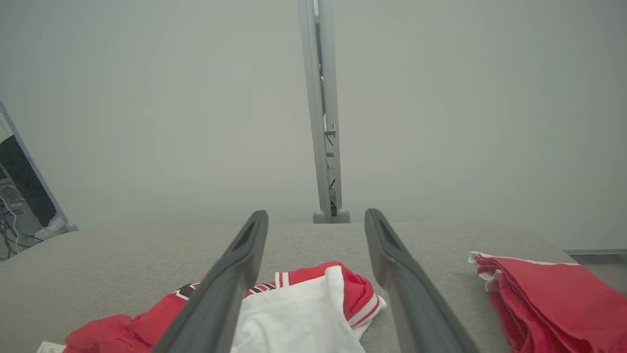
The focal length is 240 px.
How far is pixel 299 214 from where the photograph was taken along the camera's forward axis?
791 millimetres

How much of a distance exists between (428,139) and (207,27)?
632mm

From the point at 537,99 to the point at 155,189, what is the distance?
1.12 meters

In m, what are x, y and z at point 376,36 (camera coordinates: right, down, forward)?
(0.147, -0.373, 0.559)

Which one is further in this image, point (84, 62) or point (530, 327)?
point (84, 62)

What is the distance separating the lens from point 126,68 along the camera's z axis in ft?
2.12

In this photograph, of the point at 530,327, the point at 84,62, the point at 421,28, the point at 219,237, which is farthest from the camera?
the point at 84,62

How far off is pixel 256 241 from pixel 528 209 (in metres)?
0.89

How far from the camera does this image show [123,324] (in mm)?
219

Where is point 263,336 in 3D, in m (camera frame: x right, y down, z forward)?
(-0.043, 0.121, 0.206)

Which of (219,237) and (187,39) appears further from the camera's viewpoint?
(187,39)

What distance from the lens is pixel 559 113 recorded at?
22.52 inches

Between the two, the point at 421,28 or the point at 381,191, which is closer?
the point at 421,28

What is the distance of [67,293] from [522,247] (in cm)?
69.6

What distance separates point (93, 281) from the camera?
0.36 meters

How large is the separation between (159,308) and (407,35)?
0.68 metres

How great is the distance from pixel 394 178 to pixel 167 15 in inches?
28.67

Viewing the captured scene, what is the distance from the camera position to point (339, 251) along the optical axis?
38.0 cm

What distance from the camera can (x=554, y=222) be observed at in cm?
69.9

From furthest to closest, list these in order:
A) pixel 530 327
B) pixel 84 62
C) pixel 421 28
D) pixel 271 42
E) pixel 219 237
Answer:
pixel 84 62
pixel 271 42
pixel 421 28
pixel 219 237
pixel 530 327

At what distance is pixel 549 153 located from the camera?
0.62m

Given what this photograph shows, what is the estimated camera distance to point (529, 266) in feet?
0.86

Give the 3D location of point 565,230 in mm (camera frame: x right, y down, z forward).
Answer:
(767, 107, 705)
